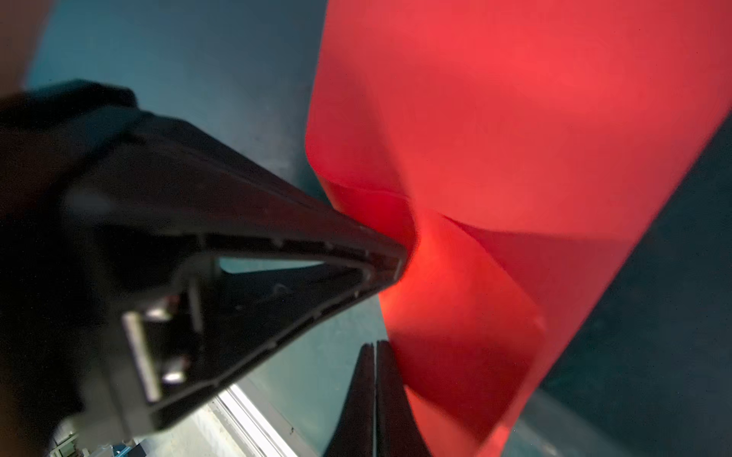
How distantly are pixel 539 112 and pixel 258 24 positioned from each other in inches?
4.42

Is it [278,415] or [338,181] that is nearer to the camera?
[338,181]

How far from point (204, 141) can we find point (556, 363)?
11.8 cm

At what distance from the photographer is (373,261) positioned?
0.270 feet

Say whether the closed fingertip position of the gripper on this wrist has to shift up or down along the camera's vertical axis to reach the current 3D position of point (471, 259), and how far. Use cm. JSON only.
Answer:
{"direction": "up", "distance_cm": 3.7}

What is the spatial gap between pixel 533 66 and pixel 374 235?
5.8 cm

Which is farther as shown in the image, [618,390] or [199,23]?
[199,23]

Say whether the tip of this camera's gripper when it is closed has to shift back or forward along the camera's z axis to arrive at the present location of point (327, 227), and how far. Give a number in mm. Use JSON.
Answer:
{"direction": "back", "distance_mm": 25}

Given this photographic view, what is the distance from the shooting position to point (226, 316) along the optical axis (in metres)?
0.08

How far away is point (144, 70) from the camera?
17.0cm

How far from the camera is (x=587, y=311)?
0.07m

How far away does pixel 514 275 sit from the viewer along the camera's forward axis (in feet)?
0.25

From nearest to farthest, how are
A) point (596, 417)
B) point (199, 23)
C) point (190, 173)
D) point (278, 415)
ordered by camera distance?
point (190, 173) → point (596, 417) → point (199, 23) → point (278, 415)

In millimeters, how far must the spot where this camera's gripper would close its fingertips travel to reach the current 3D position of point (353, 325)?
27

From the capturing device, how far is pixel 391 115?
8.5cm

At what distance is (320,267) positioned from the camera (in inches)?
3.63

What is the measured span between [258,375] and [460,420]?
15.2 cm

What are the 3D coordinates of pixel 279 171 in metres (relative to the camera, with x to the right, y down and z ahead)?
(-0.043, -0.019, 0.124)

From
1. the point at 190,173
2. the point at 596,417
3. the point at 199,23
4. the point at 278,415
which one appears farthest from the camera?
the point at 278,415

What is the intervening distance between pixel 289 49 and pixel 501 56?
80 millimetres

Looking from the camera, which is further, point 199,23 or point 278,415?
point 278,415

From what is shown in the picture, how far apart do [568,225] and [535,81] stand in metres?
0.04

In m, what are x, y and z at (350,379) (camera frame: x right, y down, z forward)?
(-0.009, 0.081, 0.132)

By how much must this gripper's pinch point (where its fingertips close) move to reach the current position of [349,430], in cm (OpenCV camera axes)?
(-0.3, -0.3, -3.5)

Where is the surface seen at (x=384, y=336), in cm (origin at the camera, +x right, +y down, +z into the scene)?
(0.7, 5.1, 11.2)

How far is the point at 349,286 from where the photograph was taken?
84mm

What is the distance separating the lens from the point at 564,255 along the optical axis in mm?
69
